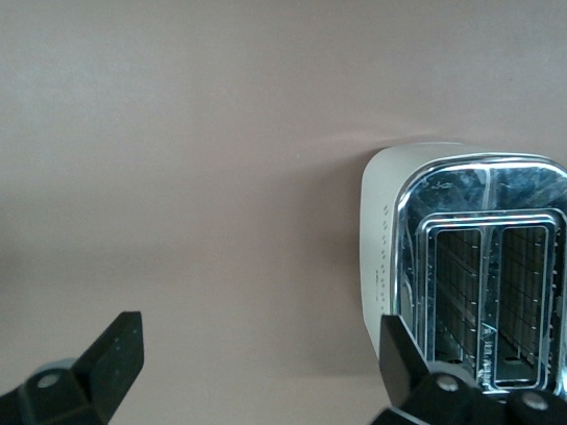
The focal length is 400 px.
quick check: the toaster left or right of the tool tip right
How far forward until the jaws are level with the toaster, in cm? 17
